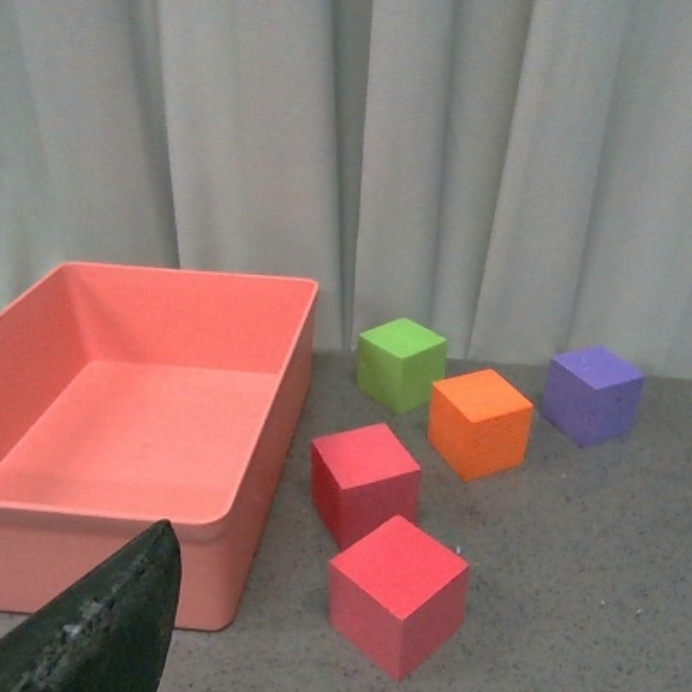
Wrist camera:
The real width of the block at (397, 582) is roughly 8.3 cm.
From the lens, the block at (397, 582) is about 39.1 cm away.
